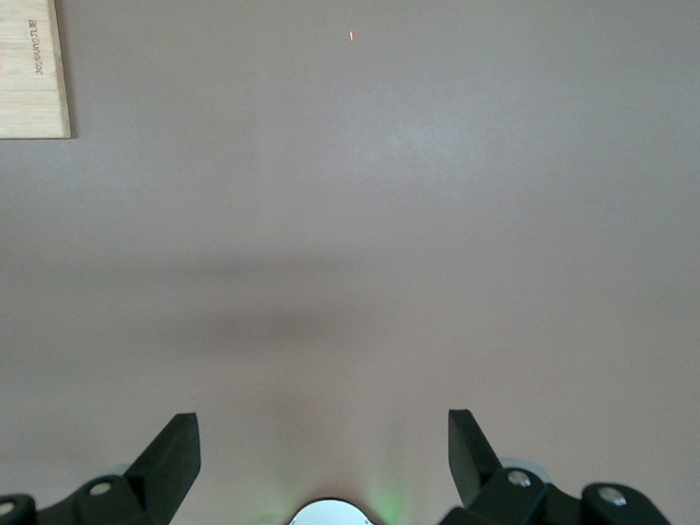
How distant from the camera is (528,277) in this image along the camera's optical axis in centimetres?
65.5

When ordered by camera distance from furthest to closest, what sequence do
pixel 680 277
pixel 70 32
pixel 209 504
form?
pixel 209 504 > pixel 680 277 > pixel 70 32

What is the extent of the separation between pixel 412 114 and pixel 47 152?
54.5 cm

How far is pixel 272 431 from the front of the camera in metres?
0.705

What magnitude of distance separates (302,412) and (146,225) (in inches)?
15.24

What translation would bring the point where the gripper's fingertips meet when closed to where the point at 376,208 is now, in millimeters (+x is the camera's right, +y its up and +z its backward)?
(47, 144, -473)

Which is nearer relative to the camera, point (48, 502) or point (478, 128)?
point (478, 128)

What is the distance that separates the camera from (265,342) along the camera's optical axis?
0.677m

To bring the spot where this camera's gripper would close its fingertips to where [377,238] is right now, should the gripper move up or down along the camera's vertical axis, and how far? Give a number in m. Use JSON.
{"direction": "up", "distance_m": 0.098}

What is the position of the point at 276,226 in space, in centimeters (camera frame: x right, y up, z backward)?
(-11.6, 5.7, -64.3)

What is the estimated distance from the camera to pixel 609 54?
1.954 feet

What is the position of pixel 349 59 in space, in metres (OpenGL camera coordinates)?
(-0.004, 0.291, -0.599)

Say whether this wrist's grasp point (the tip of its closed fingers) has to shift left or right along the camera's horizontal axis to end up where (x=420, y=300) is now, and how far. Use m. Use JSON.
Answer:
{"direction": "right", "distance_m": 0.117}

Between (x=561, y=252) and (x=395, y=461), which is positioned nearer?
(x=561, y=252)

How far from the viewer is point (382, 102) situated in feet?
1.999

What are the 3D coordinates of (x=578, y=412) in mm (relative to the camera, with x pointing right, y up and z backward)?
(374, -246, -695)

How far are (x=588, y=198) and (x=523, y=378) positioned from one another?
301 mm

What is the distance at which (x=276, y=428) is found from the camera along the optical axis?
704 mm

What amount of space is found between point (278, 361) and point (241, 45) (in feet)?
1.564

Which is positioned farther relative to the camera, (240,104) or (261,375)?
(261,375)

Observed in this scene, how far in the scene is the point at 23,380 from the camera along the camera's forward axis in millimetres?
691

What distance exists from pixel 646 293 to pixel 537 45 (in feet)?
1.357

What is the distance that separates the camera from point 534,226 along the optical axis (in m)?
0.641

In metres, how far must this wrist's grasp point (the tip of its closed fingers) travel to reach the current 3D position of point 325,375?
0.537

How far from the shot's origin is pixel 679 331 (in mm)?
669

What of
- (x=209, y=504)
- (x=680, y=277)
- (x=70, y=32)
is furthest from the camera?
(x=209, y=504)

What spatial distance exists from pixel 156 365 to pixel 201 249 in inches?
8.25
